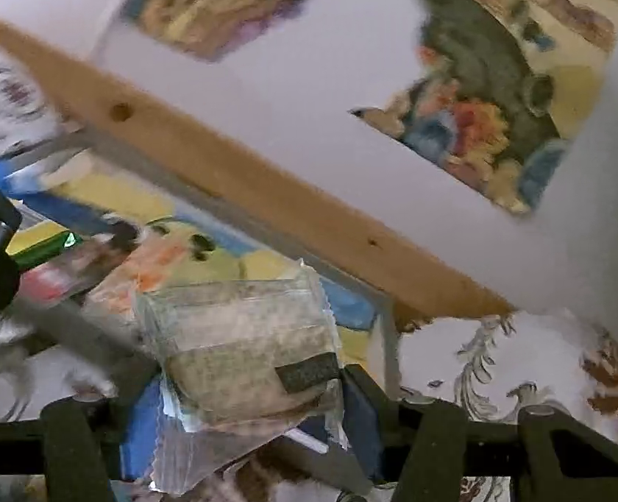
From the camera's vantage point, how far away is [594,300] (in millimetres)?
618

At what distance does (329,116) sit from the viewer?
588 mm

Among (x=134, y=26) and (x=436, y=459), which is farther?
(x=134, y=26)

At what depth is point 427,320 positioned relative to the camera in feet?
1.77

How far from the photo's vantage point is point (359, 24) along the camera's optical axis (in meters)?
0.57

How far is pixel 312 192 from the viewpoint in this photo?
0.53 m

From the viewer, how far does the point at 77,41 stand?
56.8 cm

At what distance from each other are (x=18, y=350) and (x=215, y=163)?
0.948ft

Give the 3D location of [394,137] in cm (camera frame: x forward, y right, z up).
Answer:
(59.2, 9.5, 12.4)

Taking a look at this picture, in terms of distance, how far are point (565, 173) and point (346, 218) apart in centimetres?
28.0

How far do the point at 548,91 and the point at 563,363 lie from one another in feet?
1.11

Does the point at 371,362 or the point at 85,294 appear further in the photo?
the point at 371,362

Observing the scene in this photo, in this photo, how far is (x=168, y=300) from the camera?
0.14 m

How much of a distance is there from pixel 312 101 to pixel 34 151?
297 millimetres

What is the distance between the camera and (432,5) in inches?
22.27

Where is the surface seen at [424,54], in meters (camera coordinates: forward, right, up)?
(0.576, 0.131, 0.216)

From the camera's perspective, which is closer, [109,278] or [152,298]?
[152,298]

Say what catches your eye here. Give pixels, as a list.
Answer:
- clear-wrapped biscuit (249, 349)
